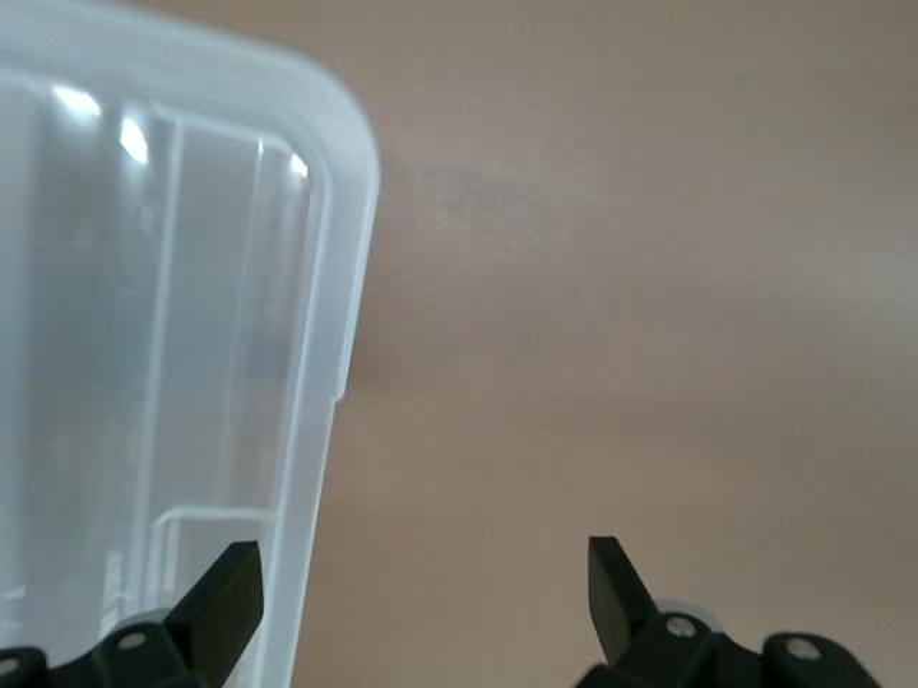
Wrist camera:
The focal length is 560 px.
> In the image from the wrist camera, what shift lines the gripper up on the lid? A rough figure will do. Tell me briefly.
The offset is 15 cm to the left and 14 cm up.
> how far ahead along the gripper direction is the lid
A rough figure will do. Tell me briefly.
Around 19 cm to go.
